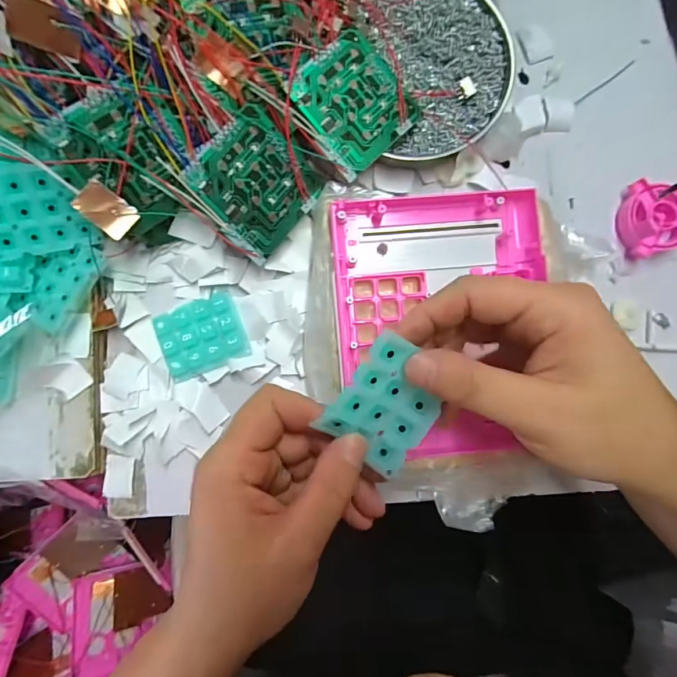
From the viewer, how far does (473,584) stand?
0.311 meters

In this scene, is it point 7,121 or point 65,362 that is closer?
point 7,121

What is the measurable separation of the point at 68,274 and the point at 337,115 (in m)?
0.202

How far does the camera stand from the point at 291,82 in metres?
0.258

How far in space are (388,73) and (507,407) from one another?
23.6 centimetres

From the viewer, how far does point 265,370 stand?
0.958 ft

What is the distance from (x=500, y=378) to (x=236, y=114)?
0.717 feet

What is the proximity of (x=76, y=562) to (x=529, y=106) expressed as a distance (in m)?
0.763

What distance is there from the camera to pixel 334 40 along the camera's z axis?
0.881 feet

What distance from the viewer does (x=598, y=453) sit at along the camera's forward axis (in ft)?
0.536

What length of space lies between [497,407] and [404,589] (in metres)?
0.204

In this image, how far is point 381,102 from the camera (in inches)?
10.90

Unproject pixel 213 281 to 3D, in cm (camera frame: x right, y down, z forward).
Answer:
(-8.8, -4.0, 29.3)

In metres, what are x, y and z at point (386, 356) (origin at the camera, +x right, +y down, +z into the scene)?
(0.021, 0.008, 0.182)

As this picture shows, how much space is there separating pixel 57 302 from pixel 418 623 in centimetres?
32.5

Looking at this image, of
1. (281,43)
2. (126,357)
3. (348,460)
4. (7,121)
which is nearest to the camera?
(348,460)

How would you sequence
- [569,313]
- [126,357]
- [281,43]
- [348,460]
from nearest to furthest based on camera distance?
1. [569,313]
2. [348,460]
3. [281,43]
4. [126,357]

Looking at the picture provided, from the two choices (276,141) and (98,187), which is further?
(276,141)

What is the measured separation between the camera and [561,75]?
0.311 metres

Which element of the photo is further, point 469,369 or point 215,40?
point 215,40

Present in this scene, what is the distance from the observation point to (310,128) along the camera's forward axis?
10.44 inches

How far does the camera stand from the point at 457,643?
0.287 metres

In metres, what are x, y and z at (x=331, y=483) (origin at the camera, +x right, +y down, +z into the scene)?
(-0.003, 0.064, 0.181)
